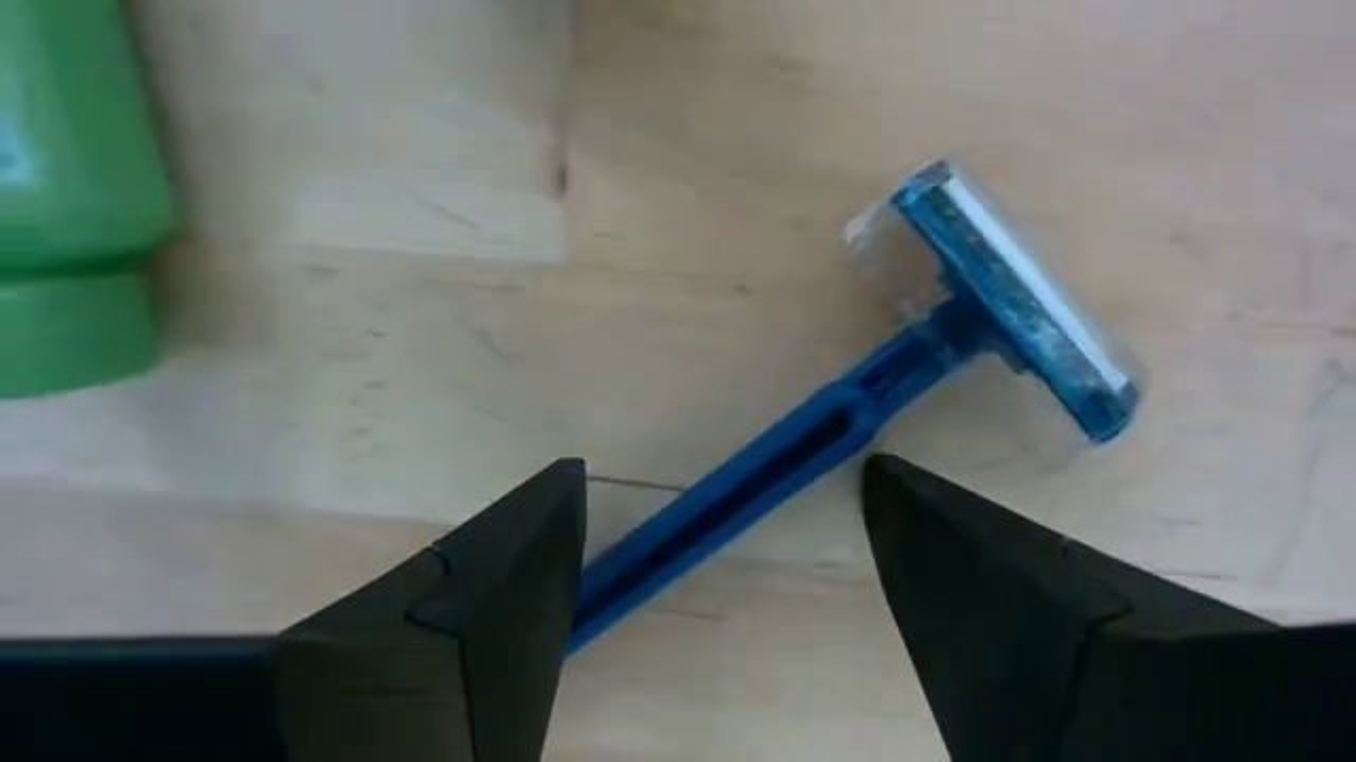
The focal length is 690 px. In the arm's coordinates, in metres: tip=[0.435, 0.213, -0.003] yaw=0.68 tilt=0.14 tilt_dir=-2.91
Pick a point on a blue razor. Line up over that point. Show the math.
Blue razor: at (890, 403)
Where the gripper would land: (741, 495)
Offset right in the picture ≈ 0.021 m
Offset up in the picture ≈ 0.018 m
Picture right, in the arm's axes = (cos(yaw), sin(yaw)) = (cos(0.68), sin(0.68)) = (0.778, 0.629)
Picture up, in the arm's axes = (-sin(yaw), cos(yaw)) = (-0.629, 0.778)
Move = offset right * picture right + offset up * picture up = 0.021 * (0.778, 0.629) + 0.018 * (-0.629, 0.778) = (0.005, 0.027) m
Target = tip + move = (0.435, 0.213) + (0.005, 0.027) = (0.440, 0.240) m
Length of the move = sqrt(0.005^2 + 0.027^2) = 0.027 m
Lined up already (within 0.02 m)? 0.027 >= 0.02, so no
